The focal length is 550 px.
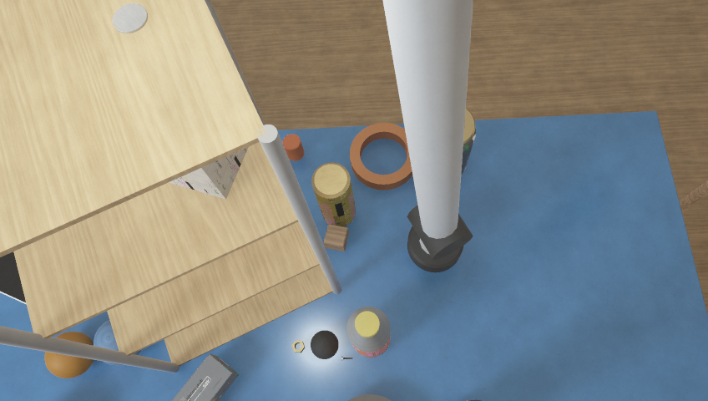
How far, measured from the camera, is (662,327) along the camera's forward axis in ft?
2.54

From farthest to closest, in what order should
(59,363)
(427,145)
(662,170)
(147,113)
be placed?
(662,170) > (59,363) > (427,145) > (147,113)

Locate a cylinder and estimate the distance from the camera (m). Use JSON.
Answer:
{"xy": [293, 147], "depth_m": 0.862}

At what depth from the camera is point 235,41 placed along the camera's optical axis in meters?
2.02

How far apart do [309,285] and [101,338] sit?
0.968 ft

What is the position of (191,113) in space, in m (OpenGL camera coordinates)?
(-0.108, 0.058, -0.365)

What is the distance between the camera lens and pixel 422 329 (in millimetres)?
793

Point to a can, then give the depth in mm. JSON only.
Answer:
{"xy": [334, 194], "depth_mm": 732}

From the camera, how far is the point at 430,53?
0.995 ft

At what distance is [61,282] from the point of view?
501 millimetres

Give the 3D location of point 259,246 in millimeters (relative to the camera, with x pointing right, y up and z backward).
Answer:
(-117, -57, -674)

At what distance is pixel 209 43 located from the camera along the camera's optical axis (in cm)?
38.4

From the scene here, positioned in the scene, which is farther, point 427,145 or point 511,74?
point 511,74

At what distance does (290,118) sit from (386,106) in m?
0.33

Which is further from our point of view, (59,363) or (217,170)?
(59,363)

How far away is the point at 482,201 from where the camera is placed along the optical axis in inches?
33.71

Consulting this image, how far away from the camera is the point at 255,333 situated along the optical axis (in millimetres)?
805

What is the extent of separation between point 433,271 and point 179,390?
394 mm

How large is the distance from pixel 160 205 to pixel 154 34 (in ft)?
0.61

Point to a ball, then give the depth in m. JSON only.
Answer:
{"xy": [324, 344], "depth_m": 0.755}
